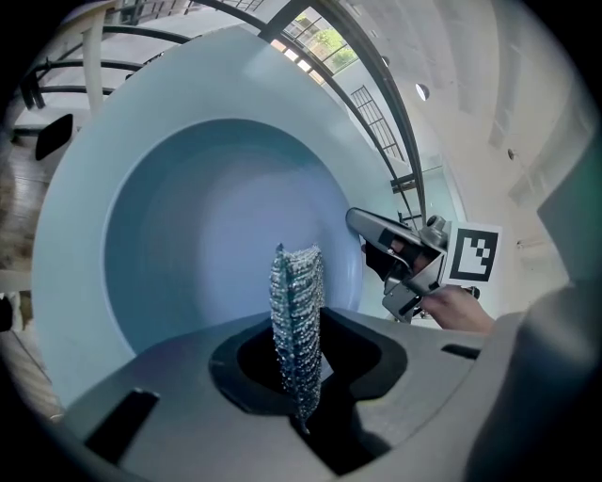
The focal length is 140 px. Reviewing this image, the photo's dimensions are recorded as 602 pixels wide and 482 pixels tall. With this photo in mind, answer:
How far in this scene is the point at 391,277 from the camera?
0.187m

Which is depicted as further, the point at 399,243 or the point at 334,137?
the point at 334,137

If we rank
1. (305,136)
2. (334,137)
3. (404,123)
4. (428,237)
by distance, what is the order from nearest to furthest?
(428,237), (305,136), (334,137), (404,123)

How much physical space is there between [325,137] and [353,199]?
160mm

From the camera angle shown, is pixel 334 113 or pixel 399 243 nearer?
pixel 399 243

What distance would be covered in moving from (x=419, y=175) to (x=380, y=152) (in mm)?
507

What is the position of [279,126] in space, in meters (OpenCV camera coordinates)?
(-0.034, -0.173, 0.181)

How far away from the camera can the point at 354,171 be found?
1.234 feet

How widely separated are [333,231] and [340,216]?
0.082ft

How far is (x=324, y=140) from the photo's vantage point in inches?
10.79

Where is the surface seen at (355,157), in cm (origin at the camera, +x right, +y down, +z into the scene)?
(17.5, -27.5, 41.7)

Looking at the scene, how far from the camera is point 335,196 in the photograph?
196 mm

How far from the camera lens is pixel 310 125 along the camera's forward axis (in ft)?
0.811

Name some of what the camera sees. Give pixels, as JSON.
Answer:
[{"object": "silvery mesh scrubber", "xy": [297, 310]}]

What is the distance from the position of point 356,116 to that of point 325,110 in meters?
0.482

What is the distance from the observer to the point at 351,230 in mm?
209

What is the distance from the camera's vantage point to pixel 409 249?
15.8 centimetres

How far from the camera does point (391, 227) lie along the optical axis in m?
0.165
